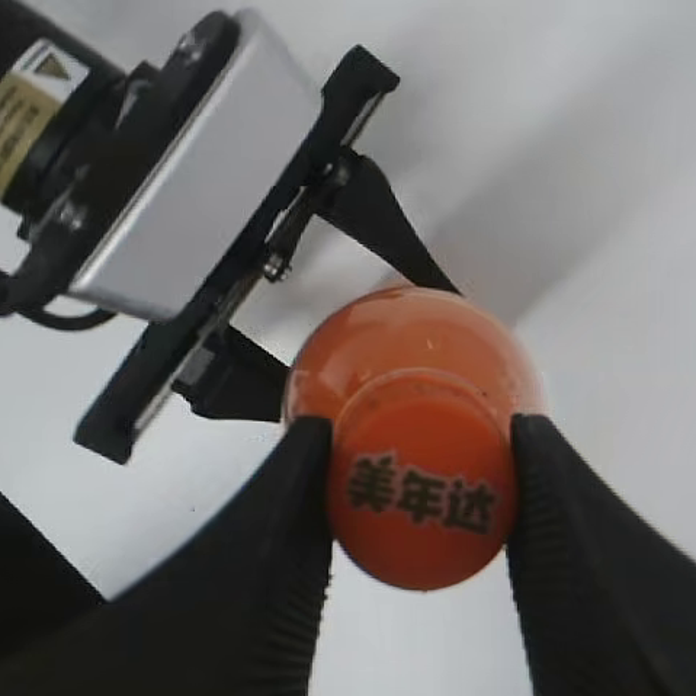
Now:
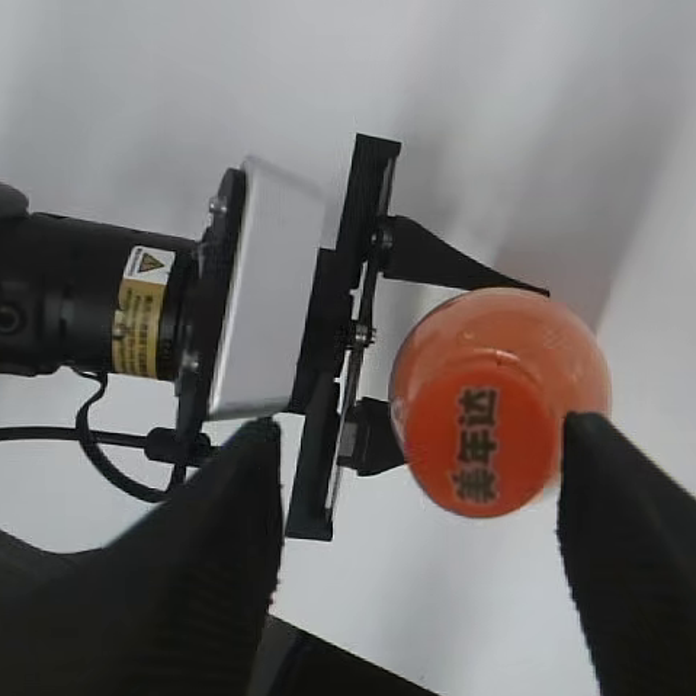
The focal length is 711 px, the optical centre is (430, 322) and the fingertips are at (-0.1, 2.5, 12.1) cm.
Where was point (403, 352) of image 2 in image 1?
[329, 324]
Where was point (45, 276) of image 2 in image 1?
out of view
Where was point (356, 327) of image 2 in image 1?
[270, 256]
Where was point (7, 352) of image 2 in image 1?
out of view
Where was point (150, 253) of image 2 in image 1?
[57, 56]
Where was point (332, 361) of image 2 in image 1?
[224, 280]
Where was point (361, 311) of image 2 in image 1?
[276, 236]
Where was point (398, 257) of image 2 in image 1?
[343, 200]
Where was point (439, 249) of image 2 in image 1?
[392, 212]
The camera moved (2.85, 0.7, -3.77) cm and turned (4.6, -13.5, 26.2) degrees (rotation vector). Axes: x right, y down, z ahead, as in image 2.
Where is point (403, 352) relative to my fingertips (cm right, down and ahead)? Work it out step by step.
In image 1: (329, 324)
Lens distortion: small
With the camera's turn undone = (329, 324) rotated by (-4.6, 13.5, -26.2) degrees = (516, 386)
Parallax in x = 516 - 403 = 113 px
Pixels from centre = 516 - 430 = 86 px
Depth = (focal length · move right - pixels from centre · move ahead) / parallax = (711 · 2.85 - 86 · (-3.77)) / 113 = (2026.35 - (-324.22)) / 113 = 2350.57 / 113 = 20.8 cm
Right of the camera = (x - centre x) · depth / focal length = (403 - 430) · 20.8 / 711 = -0.8 cm
Down from the camera = (y - centre y) · depth / focal length = (352 - 322) · 20.8 / 711 = 0.9 cm
From the fingertips = (right, down, depth) - fingertips = (-0.8, 0.9, 20.8) - (-0.1, 2.5, 12.1) = (-0.7, -1.6, 8.7) cm
Between the fingers? no
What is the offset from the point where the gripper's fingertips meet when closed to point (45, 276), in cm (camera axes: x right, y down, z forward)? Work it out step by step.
In image 1: out of view, so can't triangulate
Depth by eye ≈ 24.7 cm
Right of the camera ≈ -13.2 cm
Down from the camera ≈ -1.6 cm
From the fingertips = (right, down, depth) - fingertips = (-13.2, -1.6, 24.7) - (-0.1, 2.5, 12.1) = (-13.1, -4.1, 12.6) cm
Between the fingers? no
